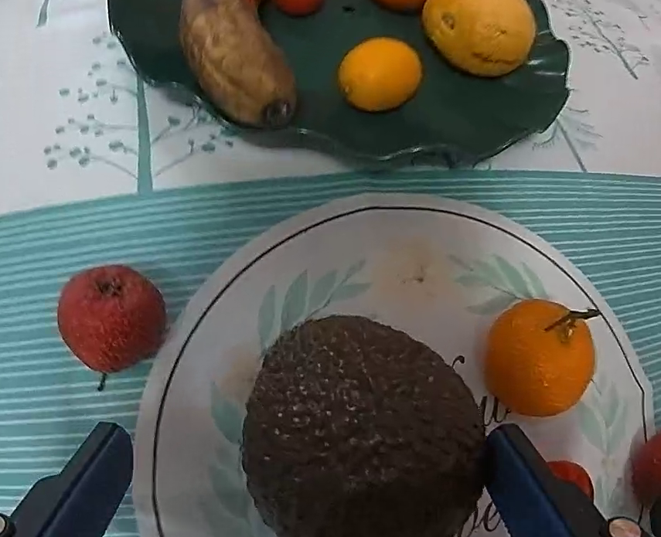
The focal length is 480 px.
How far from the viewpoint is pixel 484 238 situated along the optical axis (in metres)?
0.188

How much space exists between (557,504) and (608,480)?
0.108m

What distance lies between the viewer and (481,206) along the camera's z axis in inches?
7.66

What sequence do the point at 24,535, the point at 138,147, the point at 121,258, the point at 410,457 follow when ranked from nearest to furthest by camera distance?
1. the point at 24,535
2. the point at 410,457
3. the point at 121,258
4. the point at 138,147

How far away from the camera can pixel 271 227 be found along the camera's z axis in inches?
6.85

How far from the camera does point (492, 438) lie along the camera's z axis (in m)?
0.106

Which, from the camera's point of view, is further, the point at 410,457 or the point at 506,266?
the point at 506,266

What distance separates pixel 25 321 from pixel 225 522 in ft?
0.322

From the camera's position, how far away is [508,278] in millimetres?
182

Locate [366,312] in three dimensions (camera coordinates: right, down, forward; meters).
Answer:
(0.013, 0.015, 0.165)

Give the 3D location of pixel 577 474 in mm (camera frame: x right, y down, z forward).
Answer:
(82, 66, 131)

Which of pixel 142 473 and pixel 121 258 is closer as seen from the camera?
pixel 142 473

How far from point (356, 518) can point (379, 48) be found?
17.2cm

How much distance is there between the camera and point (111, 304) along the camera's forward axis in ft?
0.409

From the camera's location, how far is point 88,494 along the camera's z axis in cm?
8.0

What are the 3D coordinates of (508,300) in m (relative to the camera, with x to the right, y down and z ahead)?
(0.070, 0.012, 0.178)

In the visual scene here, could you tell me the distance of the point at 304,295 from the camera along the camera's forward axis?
16.4 centimetres

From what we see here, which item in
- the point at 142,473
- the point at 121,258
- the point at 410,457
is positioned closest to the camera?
the point at 410,457

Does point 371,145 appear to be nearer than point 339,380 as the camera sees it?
No

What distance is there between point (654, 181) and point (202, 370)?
0.859 feet

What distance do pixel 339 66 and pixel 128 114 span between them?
0.306ft

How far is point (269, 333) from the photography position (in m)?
0.157

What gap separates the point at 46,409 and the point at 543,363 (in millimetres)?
161
